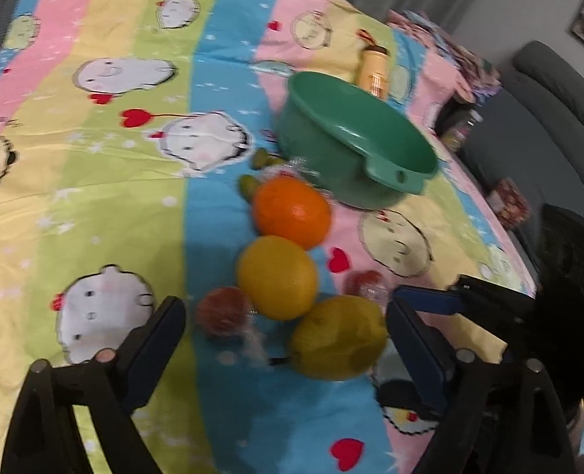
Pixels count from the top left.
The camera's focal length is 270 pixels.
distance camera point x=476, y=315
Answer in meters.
Maybe 0.154 meters.

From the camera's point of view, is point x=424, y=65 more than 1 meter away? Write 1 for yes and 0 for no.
0

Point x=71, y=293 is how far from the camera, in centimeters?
It's about 13.3 centimeters away.

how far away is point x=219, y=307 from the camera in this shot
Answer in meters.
Approximately 0.151 meters.

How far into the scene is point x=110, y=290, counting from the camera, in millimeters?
About 148 millimeters.

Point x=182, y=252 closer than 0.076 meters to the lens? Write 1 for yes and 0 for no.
0

